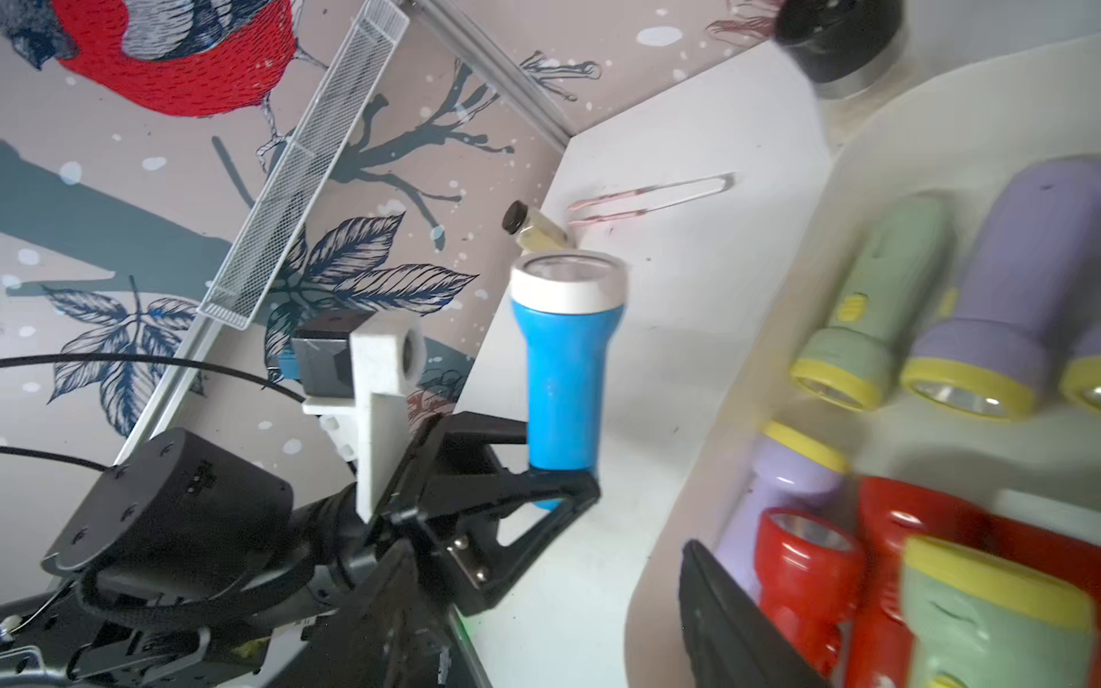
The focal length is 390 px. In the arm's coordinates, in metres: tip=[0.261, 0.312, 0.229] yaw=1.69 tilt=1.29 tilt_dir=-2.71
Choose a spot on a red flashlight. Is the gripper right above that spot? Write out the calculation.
Red flashlight: pixel (808, 562)
Going straight down, the gripper lands at: (801, 620)
Gap right in the picture ≈ 0.015 m
Gap up in the picture ≈ 0.019 m
Picture right, in the arm's axes = (cos(yaw), sin(yaw)) = (cos(1.69), sin(1.69)) = (-0.119, 0.993)
Picture up, in the arm's axes = (-sin(yaw), cos(yaw)) = (-0.993, -0.119)
Move = gap right * picture right + gap up * picture up = 0.015 * (-0.119, 0.993) + 0.019 * (-0.993, -0.119) = (-0.021, 0.013) m
Goal = tip + move = (0.261, 0.312) + (-0.021, 0.013) = (0.240, 0.325) m
Length of the move = sqrt((-0.021)^2 + 0.013^2) = 0.025 m
Lined up (within 0.02 m)? 0.025 >= 0.02, so no
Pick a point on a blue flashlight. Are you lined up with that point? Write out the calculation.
Blue flashlight: pixel (567, 288)
Going straight down, the gripper lands at: (801, 620)
Gap right in the picture ≈ 0.011 m (as if seen from straight overhead; perspective puts the point's pixel left of the landing spot)
Gap up in the picture ≈ 0.081 m
Picture right, in the arm's axes = (cos(yaw), sin(yaw)) = (cos(1.69), sin(1.69)) = (-0.119, 0.993)
Picture up, in the arm's axes = (-sin(yaw), cos(yaw)) = (-0.993, -0.119)
Move = gap right * picture right + gap up * picture up = 0.011 * (-0.119, 0.993) + 0.081 * (-0.993, -0.119) = (-0.082, 0.001) m
Goal = tip + move = (0.261, 0.312) + (-0.082, 0.001) = (0.179, 0.313) m
Length of the move = sqrt((-0.082)^2 + 0.001^2) = 0.082 m
Lined up (within 0.02 m)? 0.082 >= 0.02, so no
